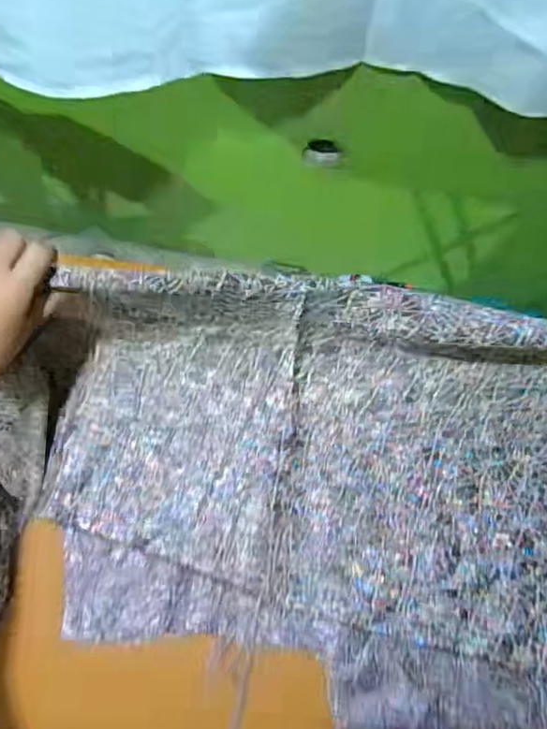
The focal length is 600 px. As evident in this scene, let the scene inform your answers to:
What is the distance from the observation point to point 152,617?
52.7cm

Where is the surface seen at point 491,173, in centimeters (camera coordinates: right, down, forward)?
(39.2, -33.3, 112.8)

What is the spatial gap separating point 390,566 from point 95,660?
0.934ft

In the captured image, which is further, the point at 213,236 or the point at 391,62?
the point at 213,236

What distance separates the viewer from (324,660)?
0.516 m

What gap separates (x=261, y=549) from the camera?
1.796 feet

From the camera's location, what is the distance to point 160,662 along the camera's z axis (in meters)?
0.518

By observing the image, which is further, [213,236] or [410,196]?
[213,236]

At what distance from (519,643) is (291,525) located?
234mm

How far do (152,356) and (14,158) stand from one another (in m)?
0.852

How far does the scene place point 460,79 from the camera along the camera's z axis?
0.807 m

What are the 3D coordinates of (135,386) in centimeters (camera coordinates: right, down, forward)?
(-13.7, 2.6, 59.0)

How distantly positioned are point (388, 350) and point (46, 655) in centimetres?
42.2

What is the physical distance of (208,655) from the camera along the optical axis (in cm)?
51.7

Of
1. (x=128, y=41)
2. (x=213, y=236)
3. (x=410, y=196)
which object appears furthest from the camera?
(x=213, y=236)

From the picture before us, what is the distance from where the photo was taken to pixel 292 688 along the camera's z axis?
50.9 cm

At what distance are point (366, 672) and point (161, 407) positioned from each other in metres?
0.314

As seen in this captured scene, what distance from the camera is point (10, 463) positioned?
1.772 feet

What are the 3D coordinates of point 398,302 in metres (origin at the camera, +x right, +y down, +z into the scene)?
(0.106, -0.048, 0.521)

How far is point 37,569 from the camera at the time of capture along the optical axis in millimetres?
538

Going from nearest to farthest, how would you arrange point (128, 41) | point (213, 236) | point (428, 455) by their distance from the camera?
point (428, 455)
point (128, 41)
point (213, 236)

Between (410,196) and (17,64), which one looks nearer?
(17,64)

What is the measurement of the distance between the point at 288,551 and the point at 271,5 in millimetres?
613
